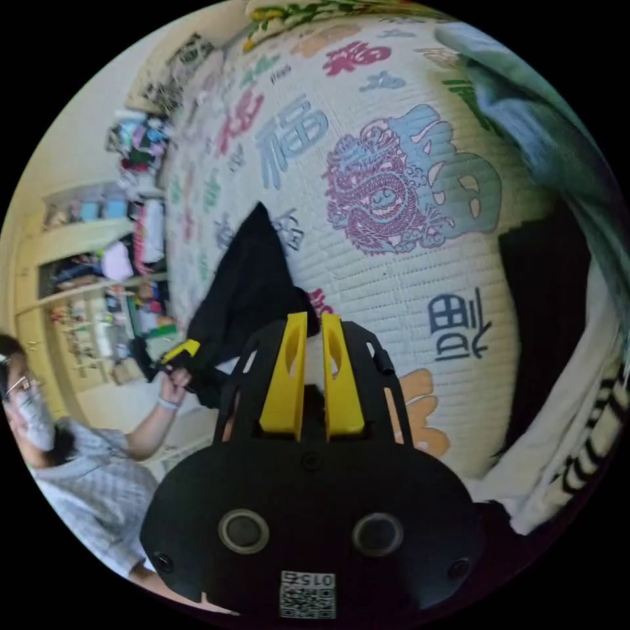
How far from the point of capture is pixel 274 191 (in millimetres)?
215

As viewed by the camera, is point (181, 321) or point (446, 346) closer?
point (446, 346)

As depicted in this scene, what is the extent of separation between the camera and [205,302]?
1.350 ft

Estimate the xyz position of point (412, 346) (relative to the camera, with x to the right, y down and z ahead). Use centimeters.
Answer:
(9.1, 2.6, 16.1)

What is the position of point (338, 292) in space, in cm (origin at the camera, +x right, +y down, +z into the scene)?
(2.4, -2.9, 19.7)

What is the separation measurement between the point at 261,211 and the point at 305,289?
0.135 metres

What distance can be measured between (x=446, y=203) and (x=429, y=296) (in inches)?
3.27

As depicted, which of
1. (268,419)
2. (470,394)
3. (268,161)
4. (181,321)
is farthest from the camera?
(181,321)

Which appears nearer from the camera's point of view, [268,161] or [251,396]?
[251,396]

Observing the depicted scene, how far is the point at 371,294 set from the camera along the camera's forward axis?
0.175 metres

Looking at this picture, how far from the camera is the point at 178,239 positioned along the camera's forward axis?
1.853ft

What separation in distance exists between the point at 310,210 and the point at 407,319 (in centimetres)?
15.8

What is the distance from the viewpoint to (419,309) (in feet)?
0.492

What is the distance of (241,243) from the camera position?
26.1cm

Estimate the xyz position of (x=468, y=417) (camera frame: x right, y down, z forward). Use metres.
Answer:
(0.155, 0.100, 0.135)

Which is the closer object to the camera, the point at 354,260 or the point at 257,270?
the point at 354,260

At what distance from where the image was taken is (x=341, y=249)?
181mm

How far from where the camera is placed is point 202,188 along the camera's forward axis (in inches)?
13.98

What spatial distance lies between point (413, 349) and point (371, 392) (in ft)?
0.377

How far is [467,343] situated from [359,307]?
111mm

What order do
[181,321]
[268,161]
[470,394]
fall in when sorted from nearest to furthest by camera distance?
[470,394] → [268,161] → [181,321]

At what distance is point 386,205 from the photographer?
0.470 ft

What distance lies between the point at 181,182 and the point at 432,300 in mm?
906
